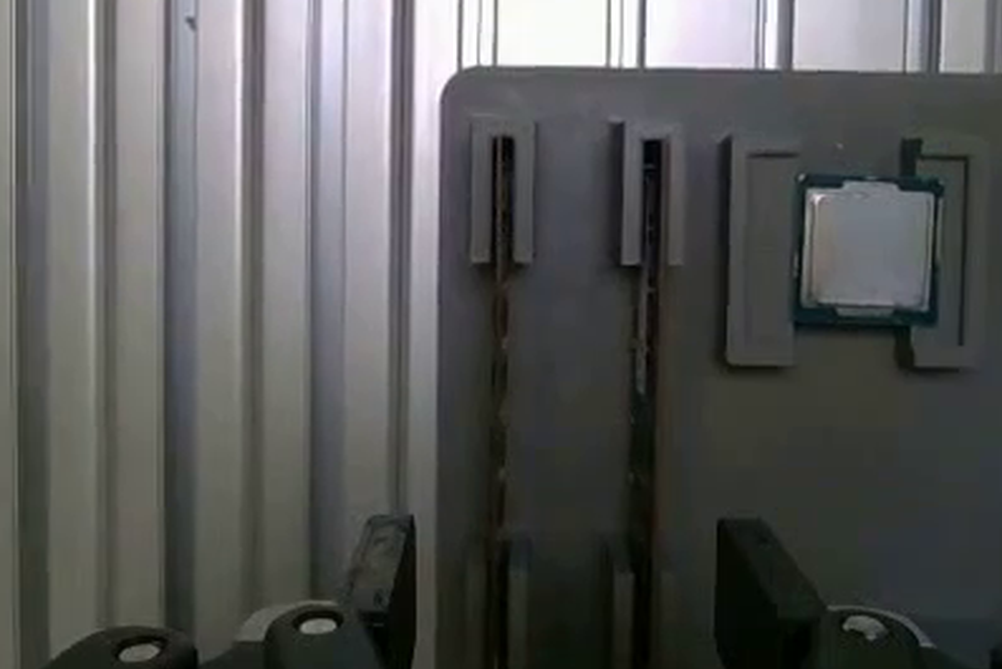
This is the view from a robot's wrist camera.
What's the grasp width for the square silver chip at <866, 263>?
3.3 cm
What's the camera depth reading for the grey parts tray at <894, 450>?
25.8 cm
